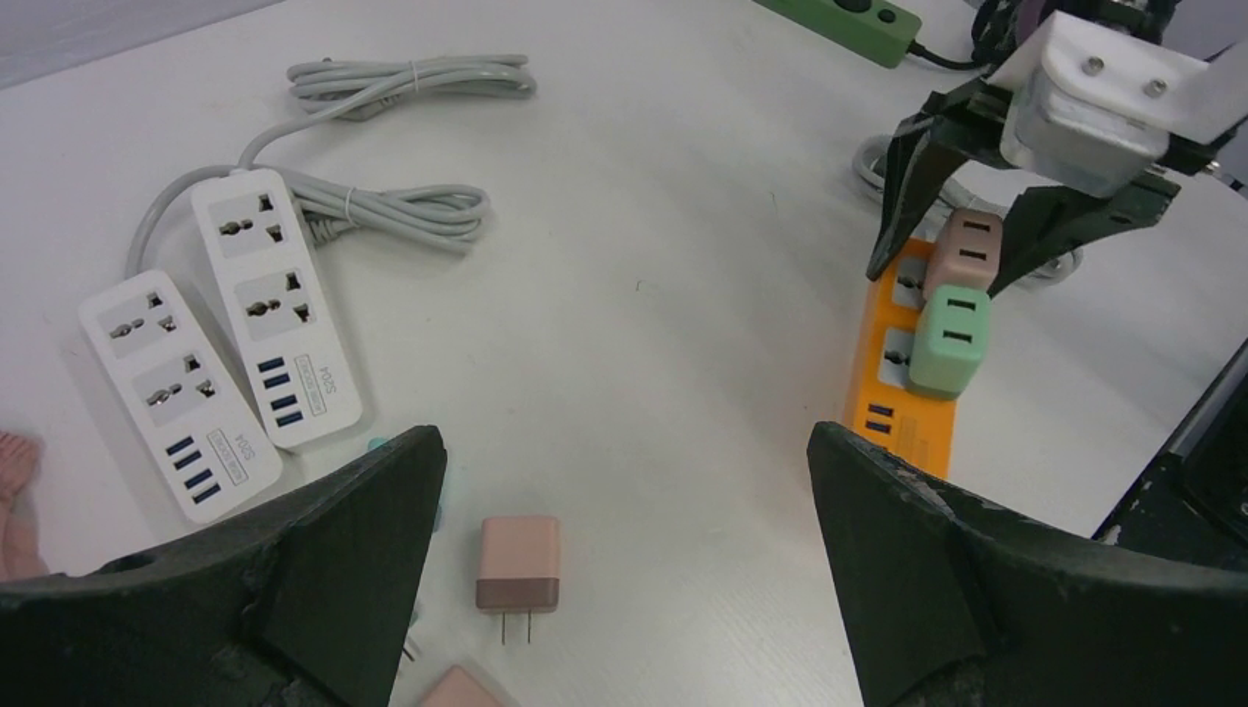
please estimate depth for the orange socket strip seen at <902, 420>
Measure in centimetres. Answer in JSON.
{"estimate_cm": 32.2}

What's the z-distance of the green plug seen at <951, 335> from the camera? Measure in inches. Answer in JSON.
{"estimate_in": 11.5}

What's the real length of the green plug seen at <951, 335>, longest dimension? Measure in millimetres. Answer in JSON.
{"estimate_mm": 54}

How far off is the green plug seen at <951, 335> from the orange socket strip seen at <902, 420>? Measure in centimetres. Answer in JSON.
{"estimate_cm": 5.3}

